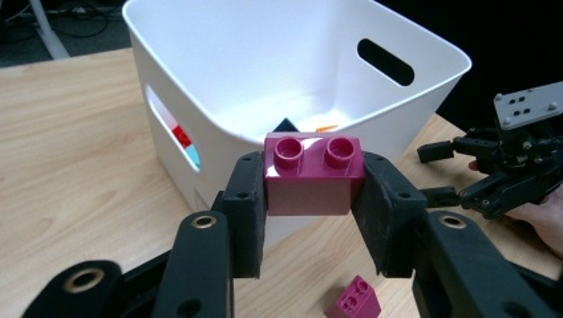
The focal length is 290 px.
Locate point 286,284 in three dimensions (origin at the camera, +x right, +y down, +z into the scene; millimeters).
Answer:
(5, 105, 239)

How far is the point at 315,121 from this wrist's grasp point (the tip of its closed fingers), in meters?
0.28

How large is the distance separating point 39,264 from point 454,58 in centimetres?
39.0

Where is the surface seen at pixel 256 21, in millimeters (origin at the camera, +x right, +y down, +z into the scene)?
(-24, -140, 292)

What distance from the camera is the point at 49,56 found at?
137.5cm

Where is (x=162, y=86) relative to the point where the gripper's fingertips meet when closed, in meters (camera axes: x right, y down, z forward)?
(-0.081, -0.050, 0.059)

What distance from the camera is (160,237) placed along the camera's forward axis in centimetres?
24.4

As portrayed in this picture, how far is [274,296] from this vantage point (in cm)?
23.1

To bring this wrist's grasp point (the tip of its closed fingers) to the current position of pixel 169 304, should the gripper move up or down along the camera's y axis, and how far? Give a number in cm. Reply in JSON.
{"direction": "down", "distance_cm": 1.7}

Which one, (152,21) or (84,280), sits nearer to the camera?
(84,280)

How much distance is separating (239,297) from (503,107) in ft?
0.97

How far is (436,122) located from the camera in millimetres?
458

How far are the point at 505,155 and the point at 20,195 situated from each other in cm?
45.3

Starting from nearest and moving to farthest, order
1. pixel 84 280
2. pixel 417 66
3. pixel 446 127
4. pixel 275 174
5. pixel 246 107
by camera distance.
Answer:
1. pixel 84 280
2. pixel 275 174
3. pixel 417 66
4. pixel 246 107
5. pixel 446 127

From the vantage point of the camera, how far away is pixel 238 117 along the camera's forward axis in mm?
353

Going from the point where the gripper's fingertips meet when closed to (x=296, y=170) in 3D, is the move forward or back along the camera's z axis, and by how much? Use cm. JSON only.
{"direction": "back", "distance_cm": 1.9}

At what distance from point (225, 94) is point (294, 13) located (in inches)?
4.62

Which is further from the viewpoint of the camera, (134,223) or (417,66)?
(417,66)

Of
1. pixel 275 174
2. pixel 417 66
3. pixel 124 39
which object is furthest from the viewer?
pixel 124 39

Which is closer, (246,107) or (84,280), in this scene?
(84,280)

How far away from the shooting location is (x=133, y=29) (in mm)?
177

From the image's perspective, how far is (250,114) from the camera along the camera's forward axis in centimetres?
36.2

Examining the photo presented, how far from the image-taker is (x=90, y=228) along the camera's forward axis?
0.24 metres

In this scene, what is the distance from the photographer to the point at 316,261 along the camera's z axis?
0.26m

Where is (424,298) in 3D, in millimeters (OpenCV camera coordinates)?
(33, 32, 65)

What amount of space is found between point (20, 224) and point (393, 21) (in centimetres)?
39.3

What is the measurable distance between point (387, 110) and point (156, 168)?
0.23m
